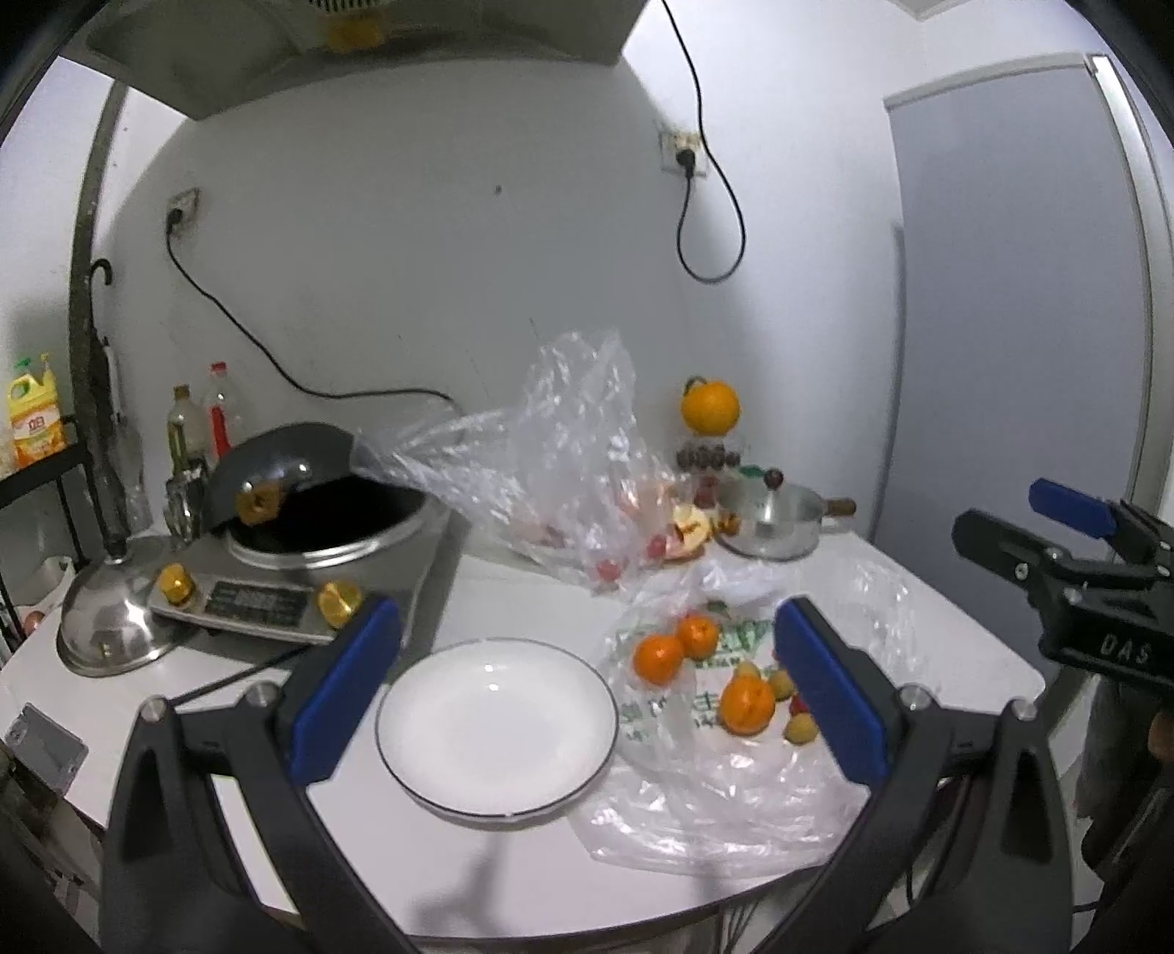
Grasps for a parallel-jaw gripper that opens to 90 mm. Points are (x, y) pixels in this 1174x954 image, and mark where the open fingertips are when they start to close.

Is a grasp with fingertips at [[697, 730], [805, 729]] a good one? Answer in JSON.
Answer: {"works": false, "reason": "slips"}

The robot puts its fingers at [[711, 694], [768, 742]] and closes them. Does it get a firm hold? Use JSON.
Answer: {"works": true}

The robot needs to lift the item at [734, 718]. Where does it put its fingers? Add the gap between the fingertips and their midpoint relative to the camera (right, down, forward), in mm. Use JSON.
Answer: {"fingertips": [[705, 705], [783, 724]], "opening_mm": 66, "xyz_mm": [126, 190, 301]}

